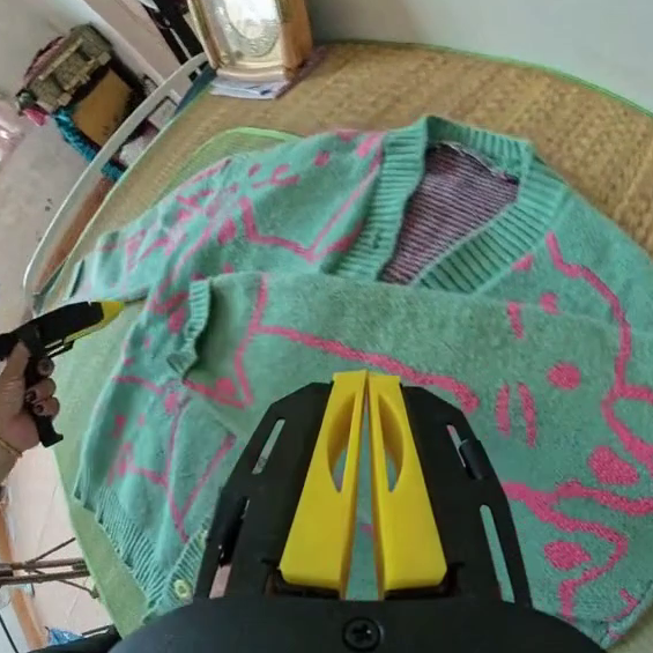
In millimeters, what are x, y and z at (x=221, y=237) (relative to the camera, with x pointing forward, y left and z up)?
(352, 117, 101)

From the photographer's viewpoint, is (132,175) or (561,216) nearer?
(561,216)

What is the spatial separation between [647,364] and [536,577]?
0.507 feet

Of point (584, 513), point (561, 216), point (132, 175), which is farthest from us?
point (132, 175)

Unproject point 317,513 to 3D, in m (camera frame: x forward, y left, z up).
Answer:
(0.065, 0.003, -0.041)

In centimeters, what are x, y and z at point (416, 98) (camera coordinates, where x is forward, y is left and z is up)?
(34.6, -10.1, 28.6)

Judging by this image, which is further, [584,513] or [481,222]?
[481,222]

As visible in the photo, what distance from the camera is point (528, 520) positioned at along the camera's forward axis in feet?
0.481

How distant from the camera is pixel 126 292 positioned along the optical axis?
46.3 centimetres

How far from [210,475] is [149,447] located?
10.8 centimetres

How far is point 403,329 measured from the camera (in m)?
0.221

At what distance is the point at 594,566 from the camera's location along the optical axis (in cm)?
11.2

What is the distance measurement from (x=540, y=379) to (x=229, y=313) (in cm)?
26.4

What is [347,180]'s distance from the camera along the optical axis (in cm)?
31.9

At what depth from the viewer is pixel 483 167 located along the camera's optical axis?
262 millimetres

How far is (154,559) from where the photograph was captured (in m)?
0.268

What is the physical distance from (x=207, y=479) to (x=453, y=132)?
404 mm

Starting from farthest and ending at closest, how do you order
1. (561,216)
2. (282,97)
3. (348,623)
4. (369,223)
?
(282,97) → (369,223) → (561,216) → (348,623)

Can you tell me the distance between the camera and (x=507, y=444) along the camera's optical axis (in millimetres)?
170

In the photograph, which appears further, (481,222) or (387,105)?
(387,105)

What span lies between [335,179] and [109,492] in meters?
0.463

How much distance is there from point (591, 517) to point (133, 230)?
2.338 feet

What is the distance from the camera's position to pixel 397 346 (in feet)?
0.723
